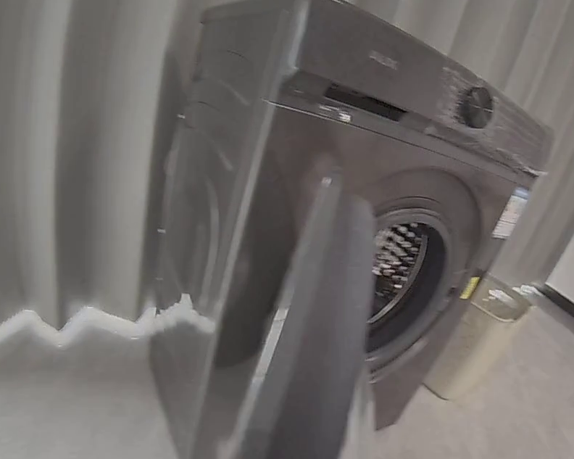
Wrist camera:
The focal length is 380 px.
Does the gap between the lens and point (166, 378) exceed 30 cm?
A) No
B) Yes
B)
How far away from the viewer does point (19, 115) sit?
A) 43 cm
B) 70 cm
B)
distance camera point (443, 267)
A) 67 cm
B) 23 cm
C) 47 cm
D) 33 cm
A)
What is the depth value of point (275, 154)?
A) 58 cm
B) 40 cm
B)
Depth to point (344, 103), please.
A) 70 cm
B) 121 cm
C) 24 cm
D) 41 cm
D)
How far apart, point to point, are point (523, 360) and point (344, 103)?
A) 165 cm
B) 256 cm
A)
